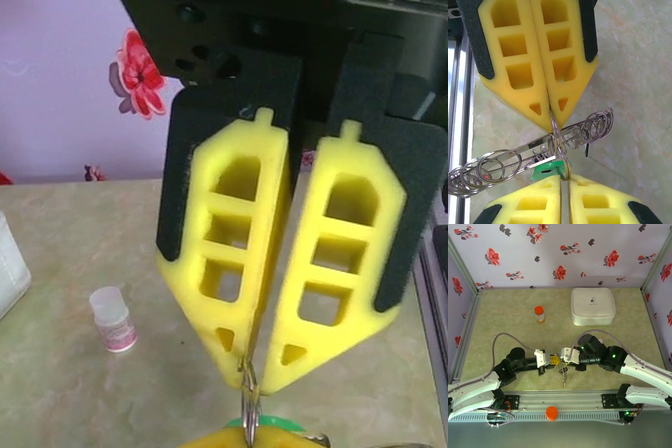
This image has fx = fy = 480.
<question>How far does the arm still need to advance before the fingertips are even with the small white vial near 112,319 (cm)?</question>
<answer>24.7 cm</answer>
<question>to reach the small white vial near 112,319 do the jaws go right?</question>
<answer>no</answer>
